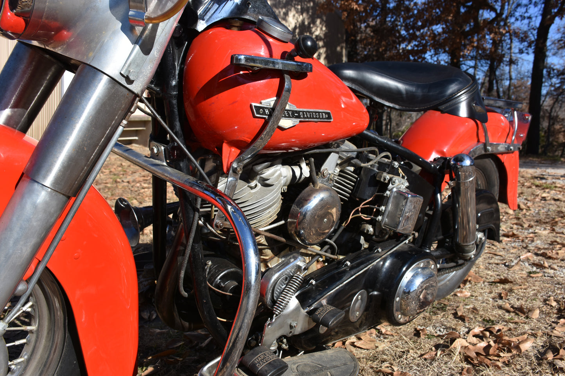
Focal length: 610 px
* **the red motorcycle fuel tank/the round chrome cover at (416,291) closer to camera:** red motorcycle fuel tank
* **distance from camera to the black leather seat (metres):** 1.79
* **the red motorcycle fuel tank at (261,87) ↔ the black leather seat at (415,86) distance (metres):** 0.66
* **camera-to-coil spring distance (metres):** 1.40
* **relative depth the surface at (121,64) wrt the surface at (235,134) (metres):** -0.19
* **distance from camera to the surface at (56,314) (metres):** 1.25
